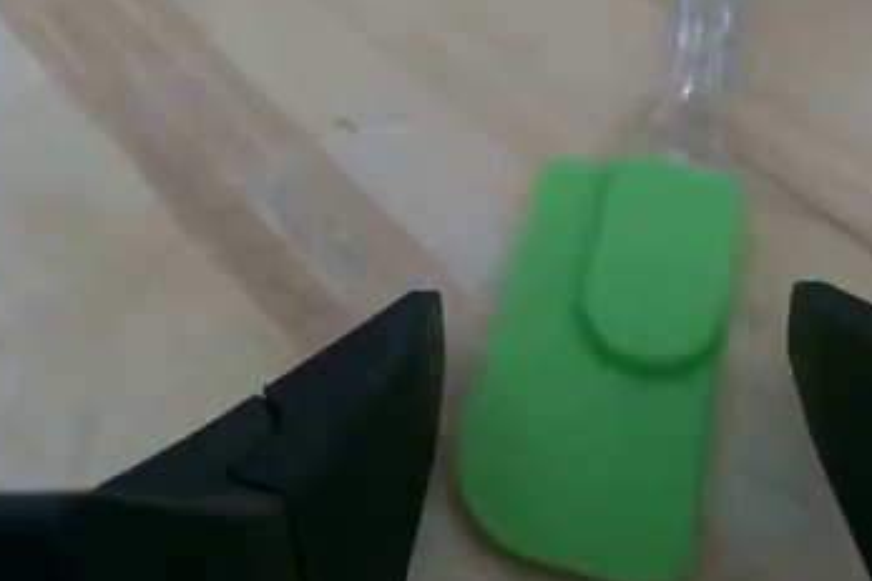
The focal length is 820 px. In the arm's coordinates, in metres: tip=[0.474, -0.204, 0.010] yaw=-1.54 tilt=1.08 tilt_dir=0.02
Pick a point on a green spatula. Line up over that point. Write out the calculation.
Green spatula: at (586, 423)
Where the gripper would land: (605, 345)
Gap right in the image ≈ -0.002 m
Gap up in the image ≈ -0.011 m
Image right, in the arm's axes = (cos(yaw), sin(yaw)) = (cos(-1.54), sin(-1.54)) = (0.031, -1.000)
Image up, in the arm's axes = (-sin(yaw), cos(yaw)) = (1.000, 0.031)
Move = gap right · image right + gap up · image up = -0.002 · (0.031, -1.000) + (-0.011) · (1.000, 0.031) = (-0.011, 0.002) m
New position = tip + move = (0.474, -0.204) + (-0.011, 0.002) = (0.463, -0.202) m
Distance to move = √((-0.011)² + 0.002²) = 0.011 m
Lined up to begin with (within 0.02 m)? 0.011 < 0.02, so yes
